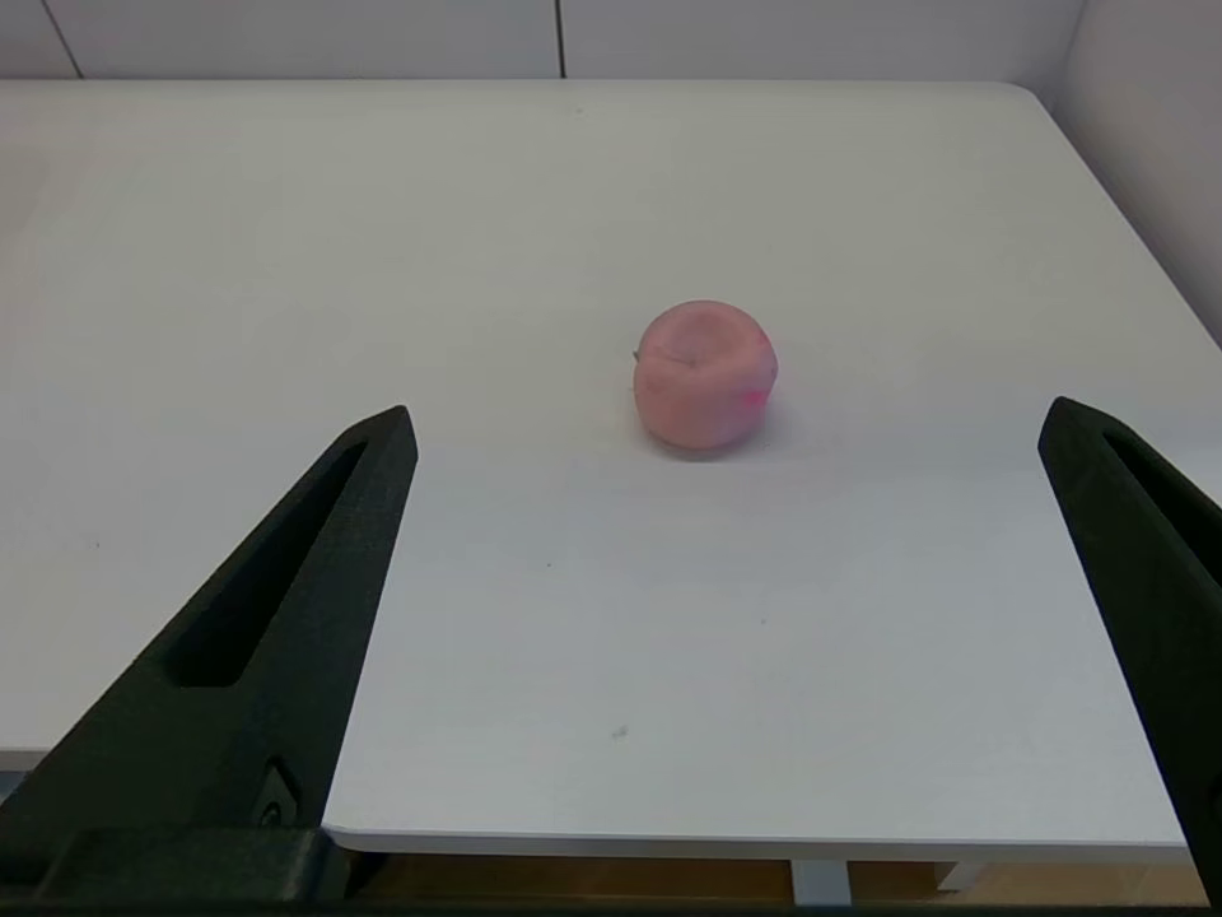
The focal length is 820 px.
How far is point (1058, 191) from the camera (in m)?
0.51
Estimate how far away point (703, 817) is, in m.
0.24
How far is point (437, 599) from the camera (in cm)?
29.3
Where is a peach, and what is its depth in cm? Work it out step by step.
Pixel: (708, 364)
Edges: (679, 446), (726, 304)
Size in pixels = sqrt((726 - 679)**2 + (446 - 304)**2) = 150 px
Actual size ~ 6.2 cm
Distance = focal length * actual size / size in pixels = 820 * 6.2 / 150 = 33.9 cm
